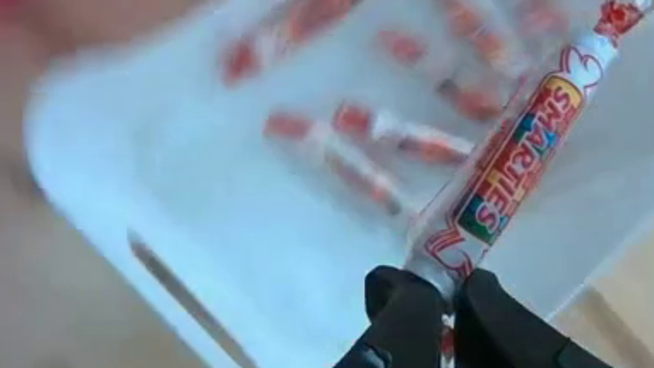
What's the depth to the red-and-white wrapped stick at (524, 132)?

I'd say 10.9 cm.

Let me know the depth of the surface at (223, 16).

Approximately 23.1 cm.

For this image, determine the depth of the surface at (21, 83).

That's 22.2 cm.

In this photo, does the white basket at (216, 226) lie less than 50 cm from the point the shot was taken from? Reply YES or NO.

YES

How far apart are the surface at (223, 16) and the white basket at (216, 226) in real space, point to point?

My estimate is 8.4 cm.

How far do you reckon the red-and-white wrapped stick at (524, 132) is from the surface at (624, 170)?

~12.9 cm

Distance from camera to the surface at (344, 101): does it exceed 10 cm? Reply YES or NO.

YES

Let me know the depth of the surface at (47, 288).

That's 22.5 cm.

